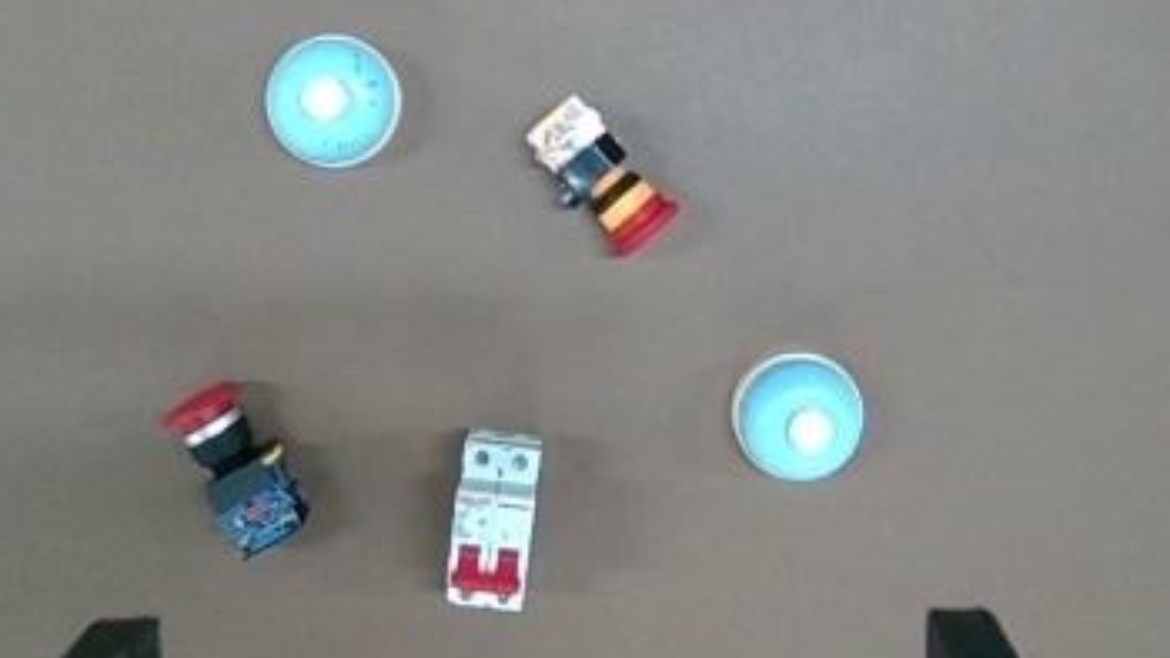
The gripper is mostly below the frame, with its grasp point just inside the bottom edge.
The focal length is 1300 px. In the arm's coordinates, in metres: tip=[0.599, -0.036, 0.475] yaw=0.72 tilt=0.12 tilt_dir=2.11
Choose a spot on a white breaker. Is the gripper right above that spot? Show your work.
White breaker: at (493, 516)
Spot straight below the gripper: (579, 289)
Error right in the picture ≈ -0.040 m
Error up in the picture ≈ -0.097 m
Picture right, in the arm's axes = (cos(yaw), sin(yaw)) = (cos(0.72), sin(0.72)) = (0.752, 0.659)
Picture up, in the arm's axes = (-sin(yaw), cos(yaw)) = (-0.659, 0.752)
Move = error right * picture right + error up * picture up = -0.040 * (0.752, 0.659) + (-0.097) * (-0.659, 0.752) = (0.034, -0.099) m
New position = tip + move = (0.599, -0.036) + (0.034, -0.099) = (0.633, -0.135) m
Length of the move = sqrt(0.034^2 + (-0.099)^2) = 0.105 m
Lined up (within 0.02 m)? 0.105 >= 0.02, so no
